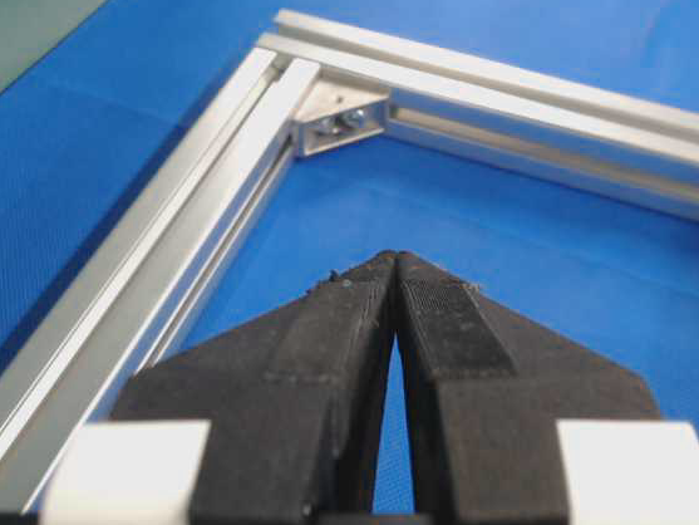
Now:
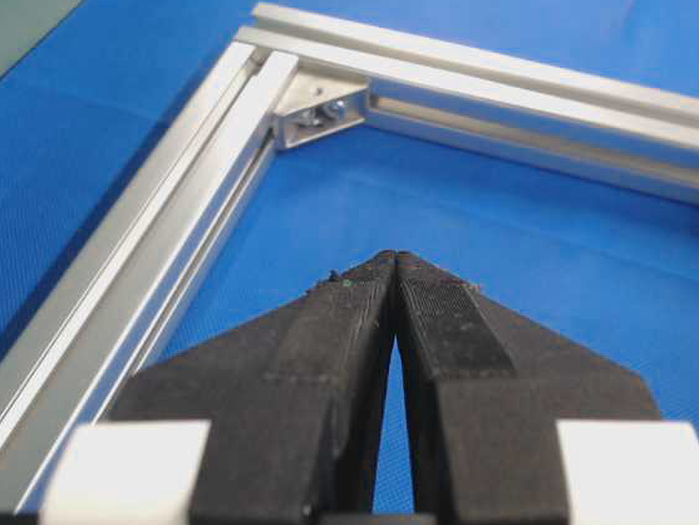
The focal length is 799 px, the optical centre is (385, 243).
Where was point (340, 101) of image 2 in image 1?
[360, 110]
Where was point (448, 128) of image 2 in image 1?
[467, 141]
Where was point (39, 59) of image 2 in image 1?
[60, 59]
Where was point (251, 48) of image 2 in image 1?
[272, 54]
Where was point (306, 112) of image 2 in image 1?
[326, 120]
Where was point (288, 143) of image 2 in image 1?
[306, 151]
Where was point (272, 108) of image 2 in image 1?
[292, 115]
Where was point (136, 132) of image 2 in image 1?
[154, 134]
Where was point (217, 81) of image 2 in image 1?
[238, 85]
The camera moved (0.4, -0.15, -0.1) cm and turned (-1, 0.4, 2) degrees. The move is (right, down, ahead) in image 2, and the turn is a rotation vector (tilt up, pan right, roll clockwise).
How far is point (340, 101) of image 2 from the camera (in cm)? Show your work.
In image 1: (360, 110)
Lens distortion: small
With the camera's turn undone = (360, 110) rotated by (1, -0.4, -2) degrees = (349, 97)
Parallax in x = 349 - 340 = 9 px, too small to triangulate
Estimated depth ≈ 32.4 cm
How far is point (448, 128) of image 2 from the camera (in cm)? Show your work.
In image 1: (467, 141)
Lens distortion: small
With the camera's turn undone = (467, 141) rotated by (1, -0.4, -2) degrees = (458, 124)
Parallax in x = 458 - 448 = 10 px
Pixels from centre = 458 - 385 = 73 px
Depth = (focal length * move right - pixels from centre * move ahead) / parallax = (799 * 0.4 - 73 * (-0.1)) / 10 = (319.6 - (-7.3)) / 10 = 326.9 / 10 = 32.7 cm
